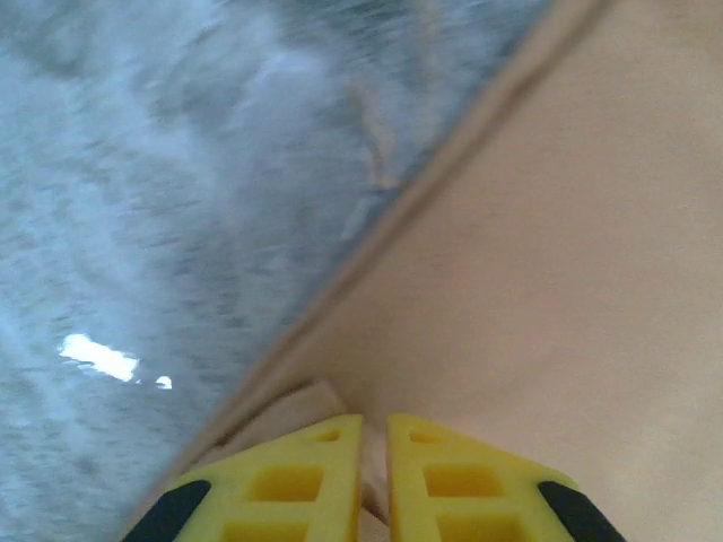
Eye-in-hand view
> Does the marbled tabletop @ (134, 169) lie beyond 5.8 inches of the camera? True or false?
False
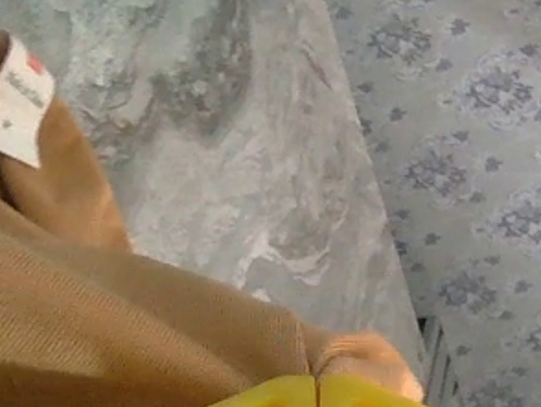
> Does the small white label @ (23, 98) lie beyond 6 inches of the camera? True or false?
True
